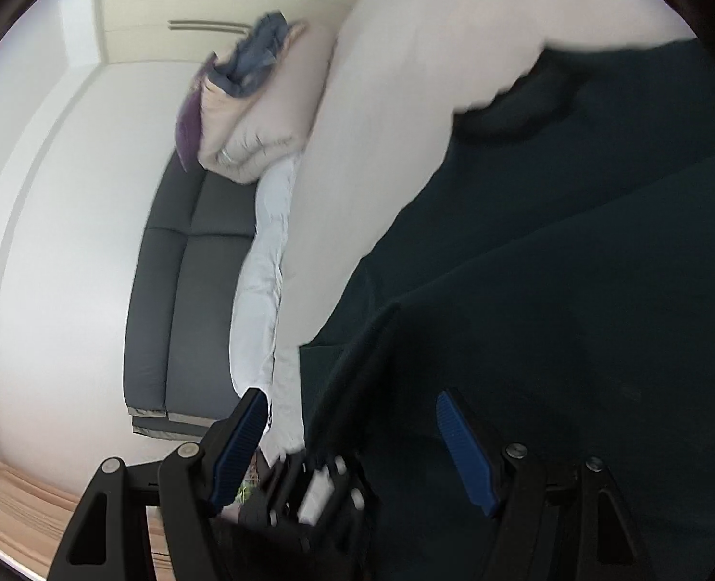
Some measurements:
- camera range to the surface at <424, 175> (inches): 9.6
- sweater position in the image: <566, 292>
